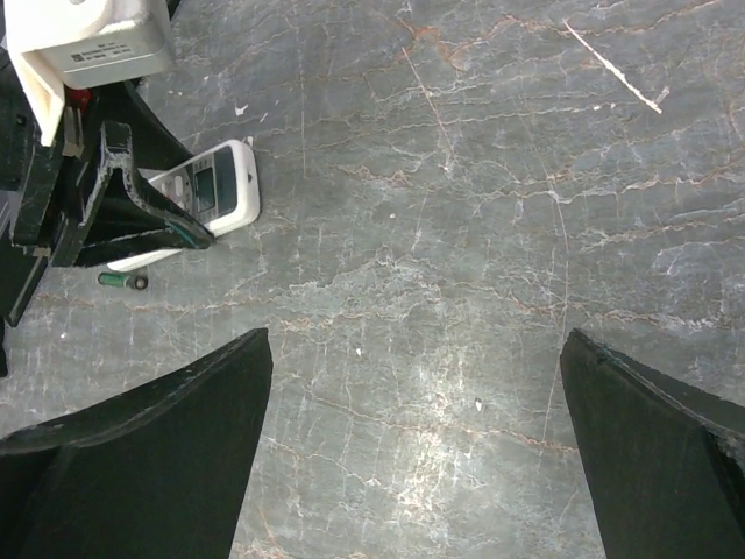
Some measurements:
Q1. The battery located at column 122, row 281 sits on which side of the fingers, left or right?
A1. Left

